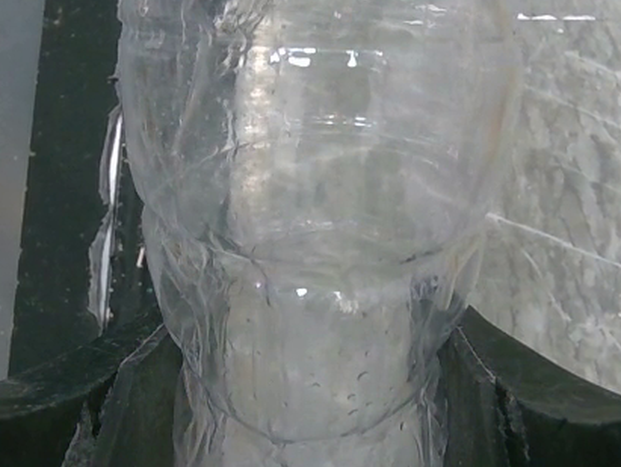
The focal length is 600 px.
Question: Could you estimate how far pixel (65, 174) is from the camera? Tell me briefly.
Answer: From the viewpoint of this photo, pixel (65, 174) is 352 millimetres away.

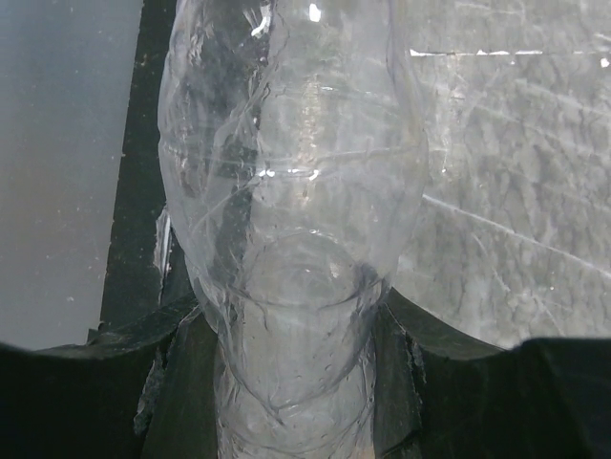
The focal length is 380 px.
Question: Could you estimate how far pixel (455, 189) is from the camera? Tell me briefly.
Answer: From the viewpoint of this photo, pixel (455, 189) is 273 millimetres away.

